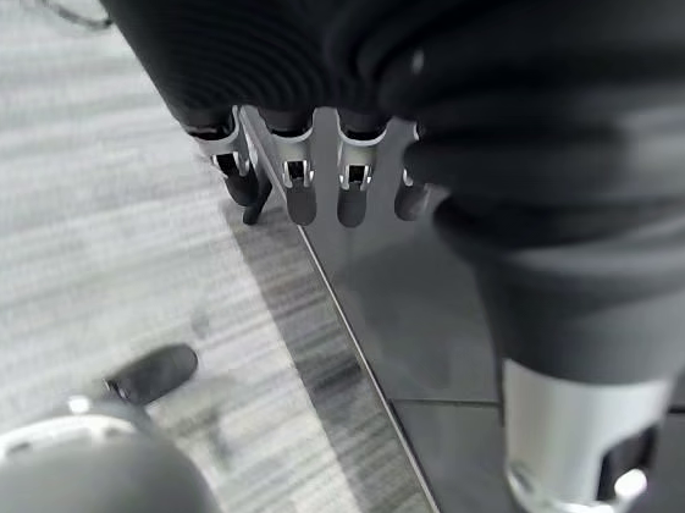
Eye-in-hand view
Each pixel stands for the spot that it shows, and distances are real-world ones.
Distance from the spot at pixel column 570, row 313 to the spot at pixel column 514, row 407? 2.9 centimetres
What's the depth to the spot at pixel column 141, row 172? 59.7 centimetres
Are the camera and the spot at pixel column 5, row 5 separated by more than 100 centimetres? No
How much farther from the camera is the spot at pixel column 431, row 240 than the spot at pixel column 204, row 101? 19.0 centimetres
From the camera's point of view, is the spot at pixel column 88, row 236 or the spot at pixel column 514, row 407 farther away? The spot at pixel column 88, row 236
